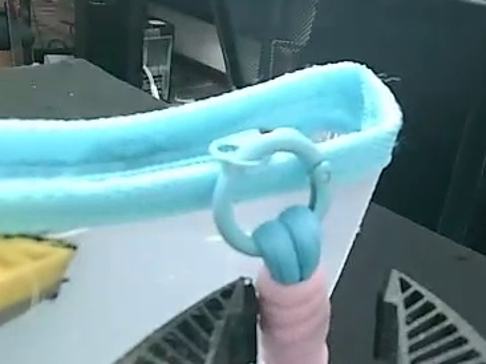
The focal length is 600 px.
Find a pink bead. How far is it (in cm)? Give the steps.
Pixel: (292, 310)
Endpoints: (262, 331), (327, 331)
Size in the image = 327 - 262 = 65 px
Physical size ≈ 1.4 cm
Distance from the camera = focal length · physical size / size in the image = 600 · 1.4 / 65 = 12.9 cm
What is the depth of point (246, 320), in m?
0.121
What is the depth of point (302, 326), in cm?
12.7
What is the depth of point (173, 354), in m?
0.102
